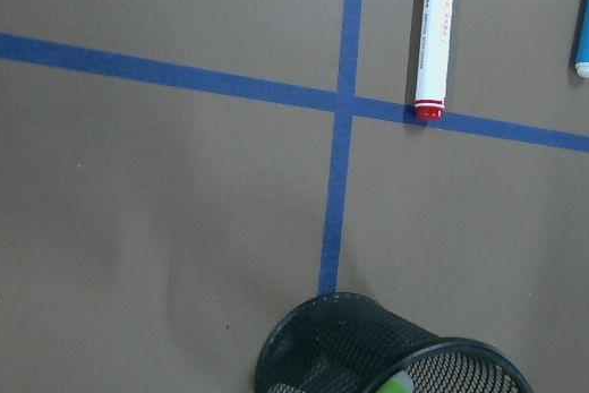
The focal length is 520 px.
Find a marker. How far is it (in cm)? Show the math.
Position in the image: (427, 66)
Opposite edges: (422, 19), (450, 21)
Apparent size = √((450 − 422)² + (21 − 19)²) = 28 px
True size ≈ 1.4 cm
Distance from the camera = focal length × true size ÷ apparent size = 520 × 1.4 ÷ 28 = 26.0 cm
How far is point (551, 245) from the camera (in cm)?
32.3
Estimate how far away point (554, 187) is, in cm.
32.3
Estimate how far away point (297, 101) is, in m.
0.26
